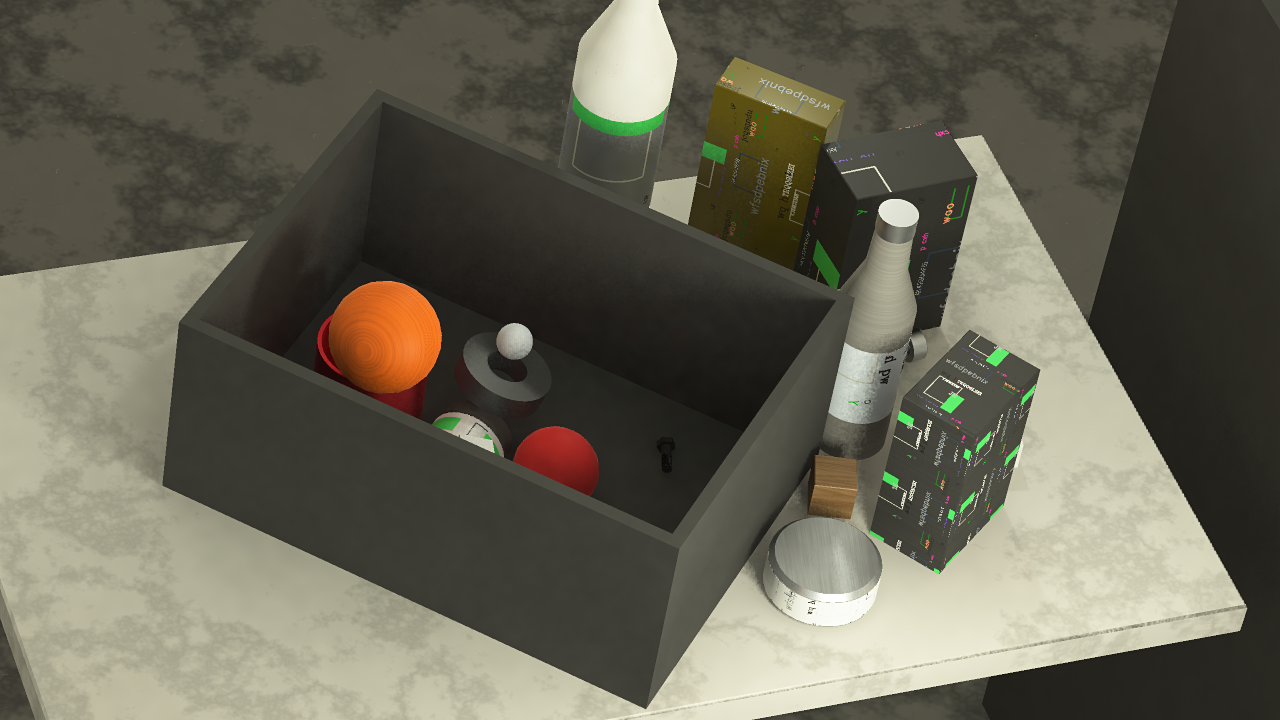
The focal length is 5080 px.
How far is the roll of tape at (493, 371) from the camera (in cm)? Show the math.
True span ≈ 7.0 cm
Edge pixels: (460, 355), (544, 397)
Span in pixels = √((544 - 460)² + (397 - 355)²) = 94 px
Distance from the camera = focal length · true span / span in pixels = 5080 · 7.0 / 94 = 378.3 cm
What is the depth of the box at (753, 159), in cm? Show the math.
True span ≈ 8.9 cm
Edge pixels: (704, 143), (812, 179)
Span in pixels = √((812 - 704)² + (179 - 143)²) = 114 px
Distance from the camera = focal length · true span / span in pixels = 5080 · 8.9 / 114 = 396.6 cm
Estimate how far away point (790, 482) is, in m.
3.798
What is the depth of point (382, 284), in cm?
367.8
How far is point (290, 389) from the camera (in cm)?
361.3
